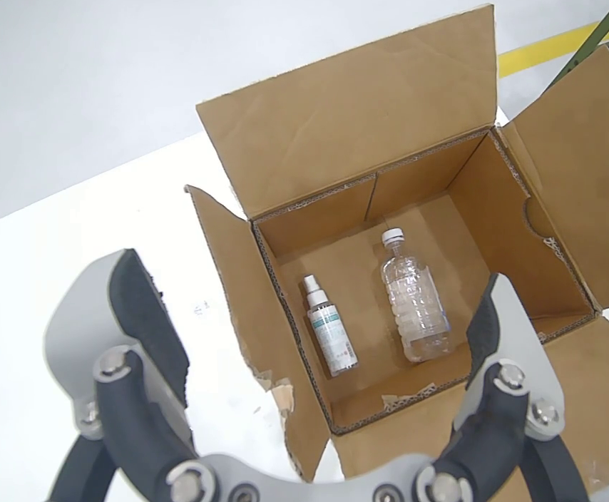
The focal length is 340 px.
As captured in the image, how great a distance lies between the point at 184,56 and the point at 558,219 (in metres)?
1.48

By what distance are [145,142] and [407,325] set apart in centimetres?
121.9

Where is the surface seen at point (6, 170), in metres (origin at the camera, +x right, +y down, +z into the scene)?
(-1.137, -0.309, 1.288)

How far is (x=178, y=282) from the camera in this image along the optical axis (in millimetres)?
527

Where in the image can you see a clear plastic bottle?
(414,309)

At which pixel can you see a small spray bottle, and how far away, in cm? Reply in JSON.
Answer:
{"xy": [327, 326], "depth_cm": 45.5}

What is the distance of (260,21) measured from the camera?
141.0 centimetres

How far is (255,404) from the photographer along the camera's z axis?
47.3 cm

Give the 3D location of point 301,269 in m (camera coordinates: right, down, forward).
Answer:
(-0.004, 0.028, 0.515)

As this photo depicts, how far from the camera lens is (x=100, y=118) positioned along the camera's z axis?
1323mm

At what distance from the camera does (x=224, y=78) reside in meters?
1.34

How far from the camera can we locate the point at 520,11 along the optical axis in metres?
1.38

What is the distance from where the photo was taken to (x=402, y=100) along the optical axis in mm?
350

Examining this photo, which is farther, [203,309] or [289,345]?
[203,309]

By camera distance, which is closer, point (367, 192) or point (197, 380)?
point (367, 192)

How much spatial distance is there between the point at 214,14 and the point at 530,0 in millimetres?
1369

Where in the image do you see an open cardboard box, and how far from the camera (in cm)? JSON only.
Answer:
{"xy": [374, 115], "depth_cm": 35.0}

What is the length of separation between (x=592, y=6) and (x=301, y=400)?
2.09 meters

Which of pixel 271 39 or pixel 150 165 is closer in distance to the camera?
pixel 150 165

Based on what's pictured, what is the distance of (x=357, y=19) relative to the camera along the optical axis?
139.2 cm
